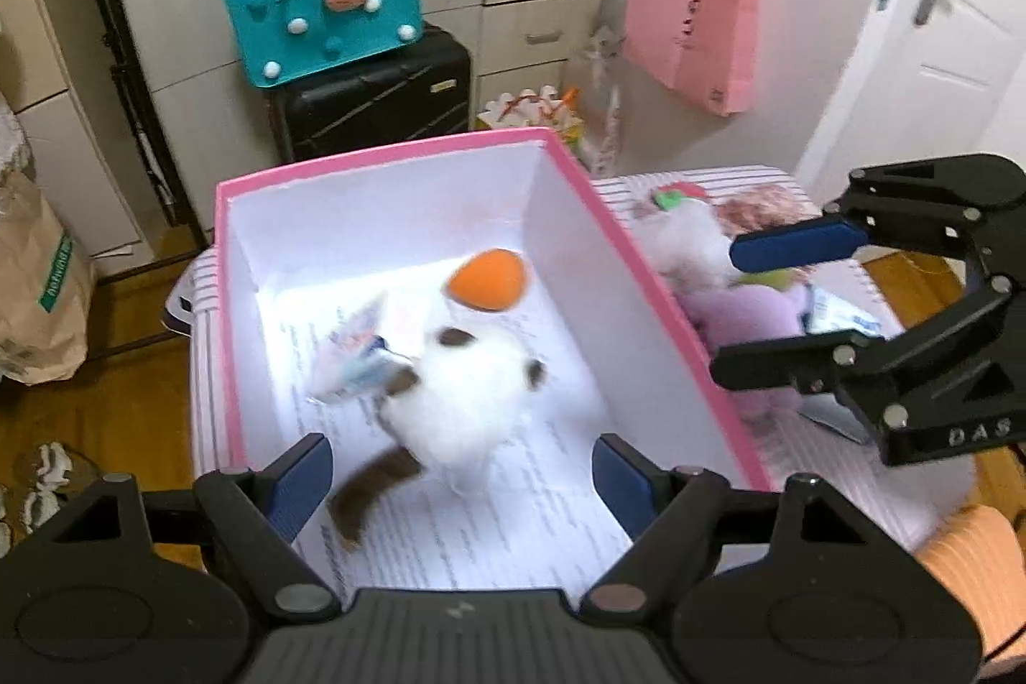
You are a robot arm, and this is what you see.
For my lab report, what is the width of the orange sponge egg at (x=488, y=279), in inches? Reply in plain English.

In reality, the orange sponge egg at (x=488, y=279) is 1.9in wide.

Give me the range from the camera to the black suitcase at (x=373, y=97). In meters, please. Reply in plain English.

Along the camera's viewing axis, the black suitcase at (x=373, y=97) is 0.814m out.

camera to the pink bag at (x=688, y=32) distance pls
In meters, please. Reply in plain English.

The camera is separated from the pink bag at (x=688, y=32) by 0.858m.

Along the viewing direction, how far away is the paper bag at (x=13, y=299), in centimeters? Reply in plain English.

The range from the camera to the paper bag at (x=13, y=299) is 69.1cm.

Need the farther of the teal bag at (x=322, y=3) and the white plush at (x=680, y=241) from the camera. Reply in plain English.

Measured from the camera, the farther of the teal bag at (x=322, y=3) and the white plush at (x=680, y=241) is the teal bag.

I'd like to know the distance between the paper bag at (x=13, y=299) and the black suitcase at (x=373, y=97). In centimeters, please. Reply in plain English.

The straight-line distance between the paper bag at (x=13, y=299) and the black suitcase at (x=373, y=97) is 72.0cm.

